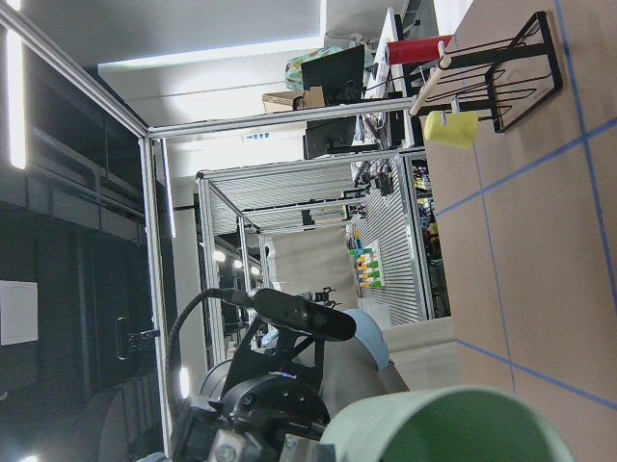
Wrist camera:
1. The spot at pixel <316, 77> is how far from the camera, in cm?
Somewhere near 227.0 cm.
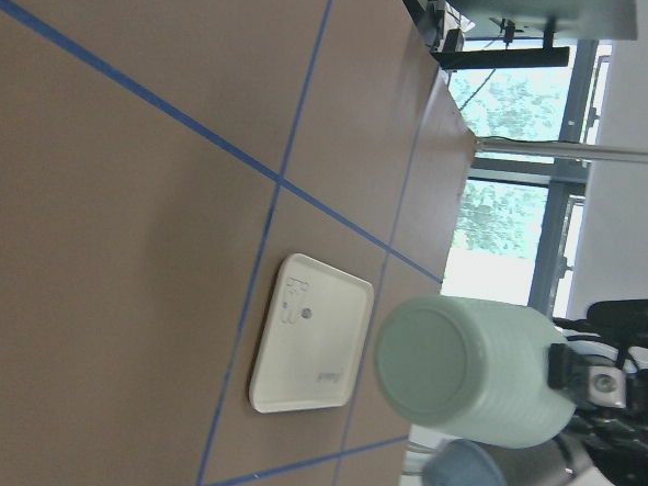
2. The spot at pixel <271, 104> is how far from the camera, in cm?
Somewhere near 62.8 cm.
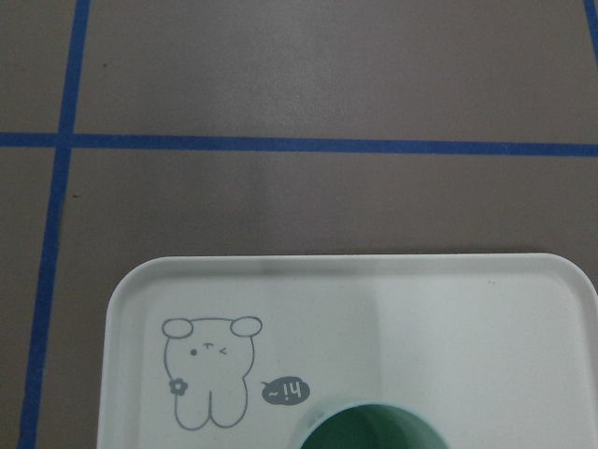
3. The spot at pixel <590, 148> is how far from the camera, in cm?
Somewhere near 32.3 cm.
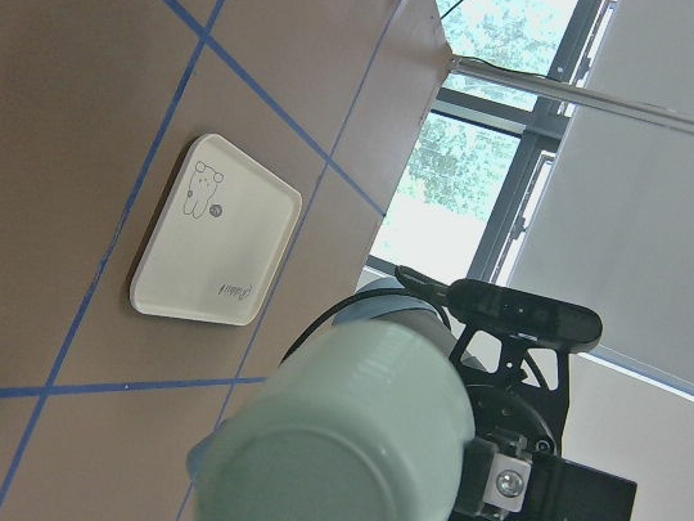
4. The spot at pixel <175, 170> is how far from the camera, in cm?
Somewhere near 66.2 cm.
